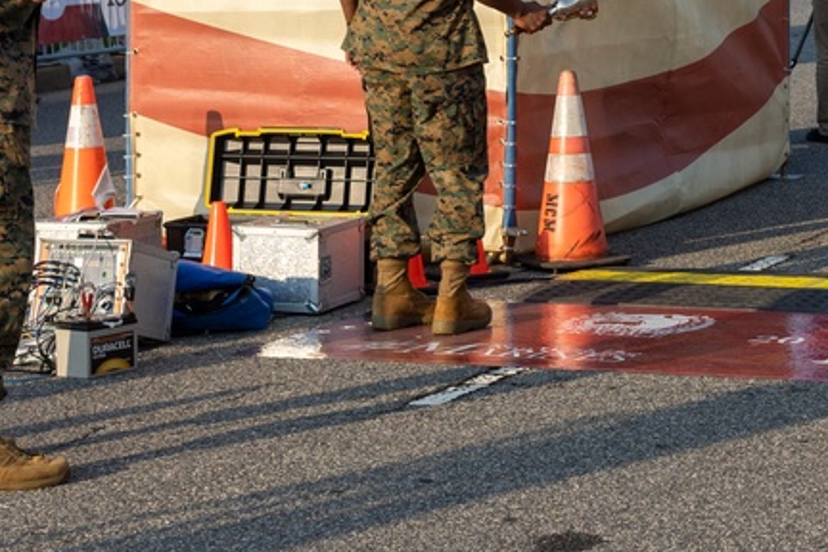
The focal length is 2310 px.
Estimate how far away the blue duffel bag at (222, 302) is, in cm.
888.3
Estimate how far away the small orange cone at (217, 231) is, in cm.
935.2
